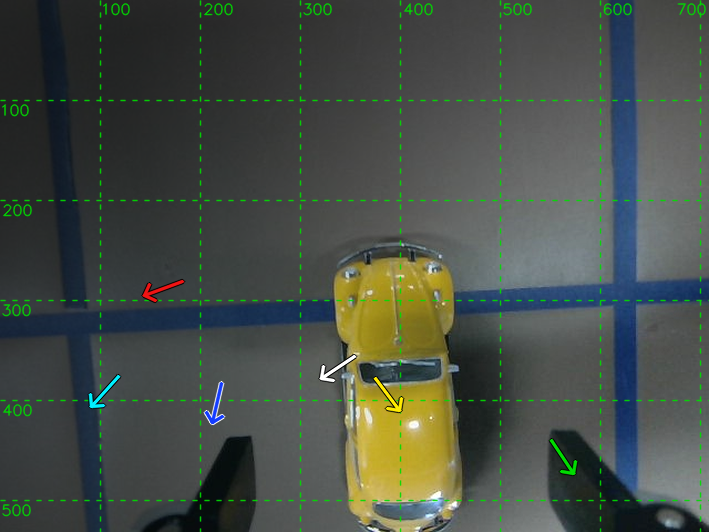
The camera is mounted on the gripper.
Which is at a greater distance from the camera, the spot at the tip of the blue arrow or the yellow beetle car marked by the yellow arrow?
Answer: spot at the tip of the blue arrow
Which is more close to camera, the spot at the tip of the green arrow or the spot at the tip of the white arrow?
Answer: spot at the tip of the green arrow
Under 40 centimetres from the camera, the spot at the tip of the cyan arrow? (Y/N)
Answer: Y
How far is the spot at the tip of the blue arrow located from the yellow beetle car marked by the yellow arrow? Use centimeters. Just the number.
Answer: 9.0
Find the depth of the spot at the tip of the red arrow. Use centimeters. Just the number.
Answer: 22.2
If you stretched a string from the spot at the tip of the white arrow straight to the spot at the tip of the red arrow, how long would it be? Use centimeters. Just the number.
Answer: 8.5
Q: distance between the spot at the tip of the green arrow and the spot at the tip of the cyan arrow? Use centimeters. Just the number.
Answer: 19.7
